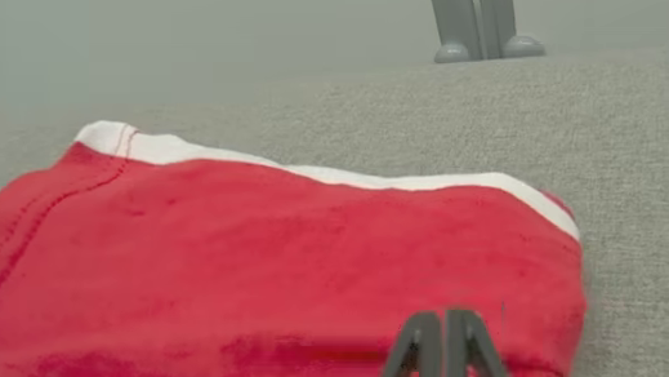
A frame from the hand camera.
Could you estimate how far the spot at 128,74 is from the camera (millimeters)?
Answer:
I'd say 840 mm.
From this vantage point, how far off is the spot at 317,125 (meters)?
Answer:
Depth: 0.310 m.
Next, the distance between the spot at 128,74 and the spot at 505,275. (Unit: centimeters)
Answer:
That's roughly 77.3 cm.
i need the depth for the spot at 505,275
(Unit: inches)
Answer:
5.5 in, roughly.
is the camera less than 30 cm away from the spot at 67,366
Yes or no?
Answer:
Yes.
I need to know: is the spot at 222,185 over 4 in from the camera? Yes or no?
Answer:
Yes.
